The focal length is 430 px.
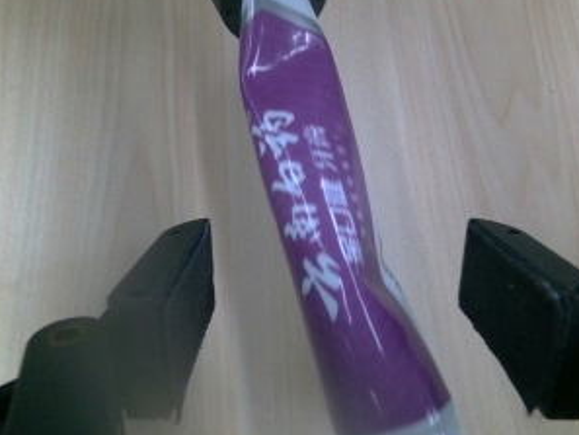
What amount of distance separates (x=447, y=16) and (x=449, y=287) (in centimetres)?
13.9

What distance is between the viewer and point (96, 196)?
0.17m

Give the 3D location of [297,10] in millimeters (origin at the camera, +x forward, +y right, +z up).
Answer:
(123, 2, 60)

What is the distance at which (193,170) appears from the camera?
179mm

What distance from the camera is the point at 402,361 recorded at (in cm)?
9.6

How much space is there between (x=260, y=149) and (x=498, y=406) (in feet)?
0.47

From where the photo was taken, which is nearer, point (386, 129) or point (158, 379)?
point (158, 379)

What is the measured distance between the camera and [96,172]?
174 millimetres

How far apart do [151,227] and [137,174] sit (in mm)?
23

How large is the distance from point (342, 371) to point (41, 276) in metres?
0.12

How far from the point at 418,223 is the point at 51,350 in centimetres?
15.1

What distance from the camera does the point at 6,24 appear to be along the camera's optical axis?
18.6cm

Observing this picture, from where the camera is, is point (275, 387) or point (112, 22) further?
point (112, 22)

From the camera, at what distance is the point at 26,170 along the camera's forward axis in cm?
17.0

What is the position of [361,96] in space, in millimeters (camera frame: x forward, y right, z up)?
(197, 34, 56)

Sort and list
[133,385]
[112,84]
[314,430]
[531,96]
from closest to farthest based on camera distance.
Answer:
[133,385] → [314,430] → [112,84] → [531,96]

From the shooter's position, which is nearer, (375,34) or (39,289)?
(39,289)

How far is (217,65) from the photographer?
0.19m

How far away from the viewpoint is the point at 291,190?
0.10m

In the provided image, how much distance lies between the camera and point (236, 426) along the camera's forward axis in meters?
0.15

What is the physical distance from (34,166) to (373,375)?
6.03 inches

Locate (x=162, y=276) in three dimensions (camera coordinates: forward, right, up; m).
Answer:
(0.077, -0.023, -0.011)

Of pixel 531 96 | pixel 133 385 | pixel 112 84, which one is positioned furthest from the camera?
pixel 531 96
